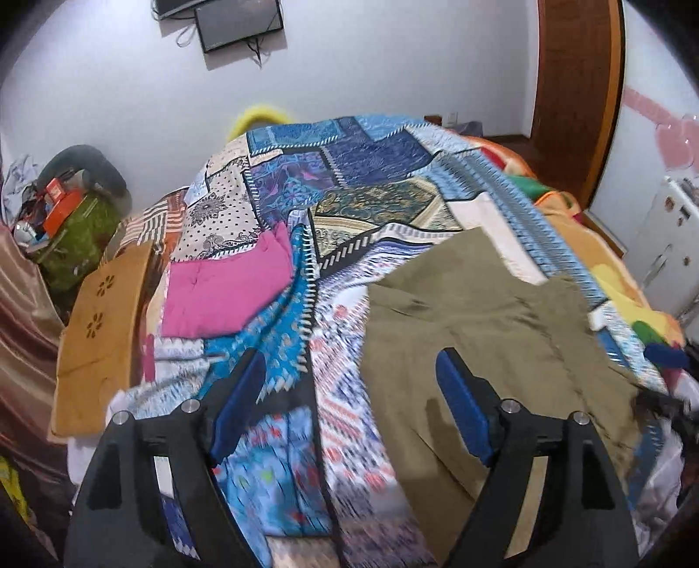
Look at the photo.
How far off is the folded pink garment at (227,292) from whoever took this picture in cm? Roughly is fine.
40

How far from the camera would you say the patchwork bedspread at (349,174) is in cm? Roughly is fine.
56

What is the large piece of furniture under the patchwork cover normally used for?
Sleeping or resting

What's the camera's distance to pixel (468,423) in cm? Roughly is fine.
7

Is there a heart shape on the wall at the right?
Yes, a pink one.

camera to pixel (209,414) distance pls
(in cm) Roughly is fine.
7

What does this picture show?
A robot's grippers reach over a bed with a patchwork cover, where a pink cloth and an olive-brown garment are lying.

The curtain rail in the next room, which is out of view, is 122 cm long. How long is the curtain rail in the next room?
122 cm

